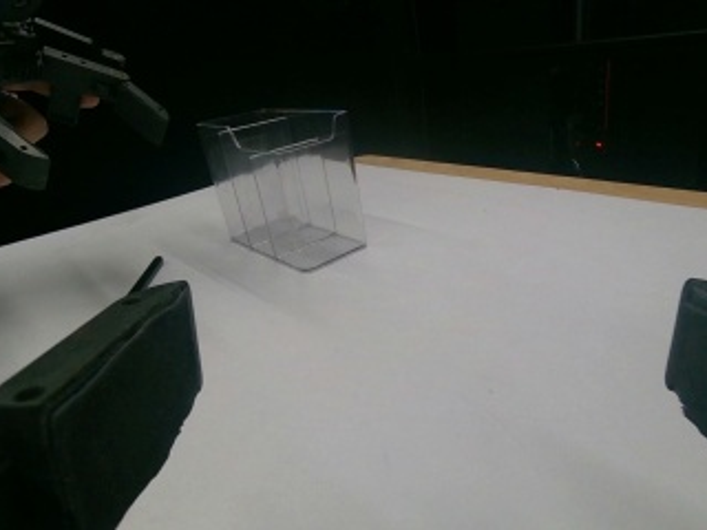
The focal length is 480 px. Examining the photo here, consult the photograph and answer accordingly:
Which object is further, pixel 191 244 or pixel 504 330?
pixel 191 244

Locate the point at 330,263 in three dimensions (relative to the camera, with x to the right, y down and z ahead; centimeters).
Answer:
(-1.6, -0.1, 35.0)

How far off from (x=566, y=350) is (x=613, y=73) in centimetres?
171.4

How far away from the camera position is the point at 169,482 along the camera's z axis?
0.19 metres

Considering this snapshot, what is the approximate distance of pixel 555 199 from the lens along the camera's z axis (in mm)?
399

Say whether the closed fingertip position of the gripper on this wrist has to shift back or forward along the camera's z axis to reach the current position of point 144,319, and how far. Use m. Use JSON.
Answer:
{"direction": "back", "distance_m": 0.035}

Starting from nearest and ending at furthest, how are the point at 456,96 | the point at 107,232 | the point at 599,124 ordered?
the point at 107,232, the point at 456,96, the point at 599,124

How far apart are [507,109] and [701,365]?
159.2 cm

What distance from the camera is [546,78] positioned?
1.45 m

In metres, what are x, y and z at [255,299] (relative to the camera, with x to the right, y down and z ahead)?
(-0.063, 0.022, 0.317)

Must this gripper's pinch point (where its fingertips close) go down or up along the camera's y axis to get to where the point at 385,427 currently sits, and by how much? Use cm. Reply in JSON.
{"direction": "down", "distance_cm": 5.7}

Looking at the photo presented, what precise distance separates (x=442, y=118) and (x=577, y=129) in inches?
20.54

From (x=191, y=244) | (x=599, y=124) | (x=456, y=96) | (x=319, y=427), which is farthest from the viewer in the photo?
(x=599, y=124)

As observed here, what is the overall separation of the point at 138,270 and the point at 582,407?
1.105 ft

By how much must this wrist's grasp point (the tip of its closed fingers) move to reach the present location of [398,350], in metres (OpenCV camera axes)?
(0.006, 0.034, 0.129)

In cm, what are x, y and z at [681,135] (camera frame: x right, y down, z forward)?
(104.8, -41.3, 145.1)

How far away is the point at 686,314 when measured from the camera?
0.258 feet

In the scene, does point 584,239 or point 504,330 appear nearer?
point 504,330

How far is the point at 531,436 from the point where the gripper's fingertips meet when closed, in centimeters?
9.9

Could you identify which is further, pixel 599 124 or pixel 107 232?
pixel 599 124

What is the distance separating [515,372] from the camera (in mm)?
211

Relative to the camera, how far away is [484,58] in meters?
1.25

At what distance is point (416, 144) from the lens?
4.588 feet

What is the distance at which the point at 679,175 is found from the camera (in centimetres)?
149.8

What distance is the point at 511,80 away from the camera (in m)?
1.47

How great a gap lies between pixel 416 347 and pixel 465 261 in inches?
3.94

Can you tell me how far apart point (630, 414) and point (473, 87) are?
4.844 feet
